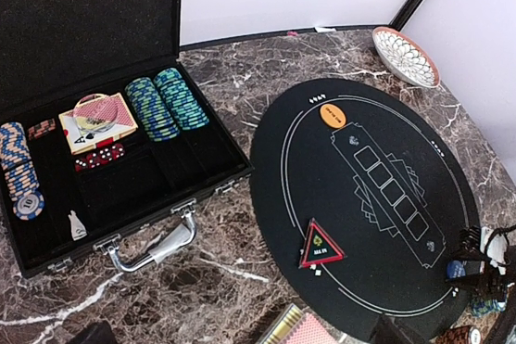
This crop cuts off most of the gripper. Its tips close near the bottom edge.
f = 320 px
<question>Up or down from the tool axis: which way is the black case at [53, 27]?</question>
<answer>up</answer>
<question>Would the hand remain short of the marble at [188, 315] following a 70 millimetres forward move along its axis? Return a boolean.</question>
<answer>true</answer>
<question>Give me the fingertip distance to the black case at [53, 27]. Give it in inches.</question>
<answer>15.1 inches</answer>
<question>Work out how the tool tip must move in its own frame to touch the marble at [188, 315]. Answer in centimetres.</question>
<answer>5.7 centimetres to the left, 18.5 centimetres down, 16.6 centimetres forward</answer>
